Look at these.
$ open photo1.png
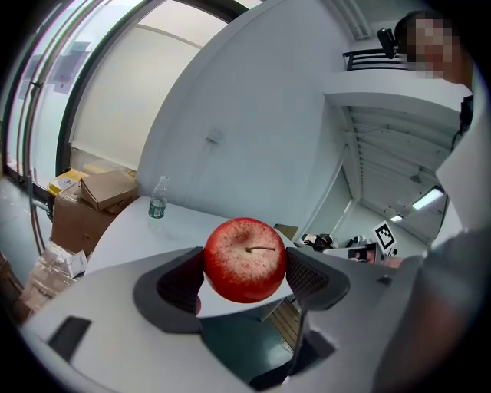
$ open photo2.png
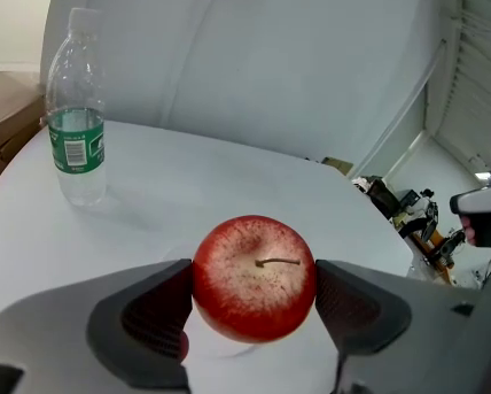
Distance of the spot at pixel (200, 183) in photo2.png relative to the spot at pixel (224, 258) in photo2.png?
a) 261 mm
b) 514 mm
a)
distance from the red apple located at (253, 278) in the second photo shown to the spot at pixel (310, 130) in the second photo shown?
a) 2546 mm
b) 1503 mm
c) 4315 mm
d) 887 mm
d)
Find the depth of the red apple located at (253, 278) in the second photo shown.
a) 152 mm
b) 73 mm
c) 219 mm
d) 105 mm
b)
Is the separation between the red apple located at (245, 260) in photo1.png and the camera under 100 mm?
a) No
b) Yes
b)
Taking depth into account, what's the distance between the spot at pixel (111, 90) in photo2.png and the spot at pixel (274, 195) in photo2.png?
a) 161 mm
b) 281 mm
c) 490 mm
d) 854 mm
c)
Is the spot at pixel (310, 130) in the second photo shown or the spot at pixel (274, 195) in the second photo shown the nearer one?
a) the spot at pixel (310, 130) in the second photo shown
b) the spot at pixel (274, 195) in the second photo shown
b)
